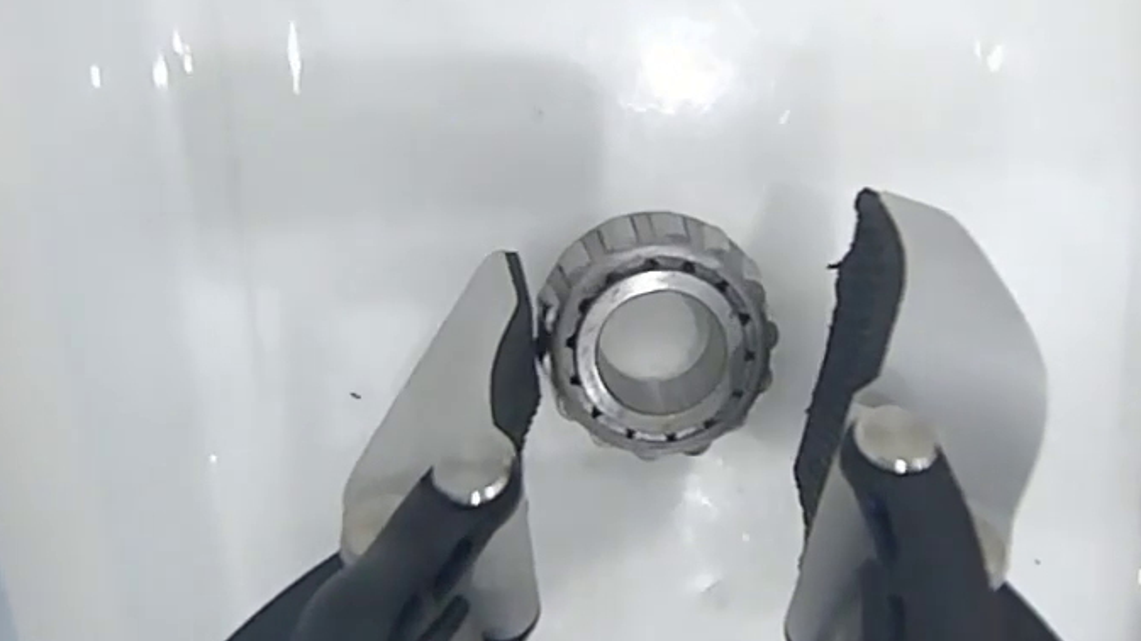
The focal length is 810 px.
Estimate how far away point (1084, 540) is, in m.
0.15
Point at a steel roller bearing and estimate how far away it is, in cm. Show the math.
Location: (655, 321)
Edges: (649, 213), (669, 453)
Size in pixels = √((669 - 649)² + (453 - 213)²) = 241 px
True size ≈ 3.7 cm
Distance from the camera = focal length × true size / size in pixels = 810 × 3.7 / 241 = 12.4 cm
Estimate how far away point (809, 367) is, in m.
0.14
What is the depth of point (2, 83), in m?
0.12
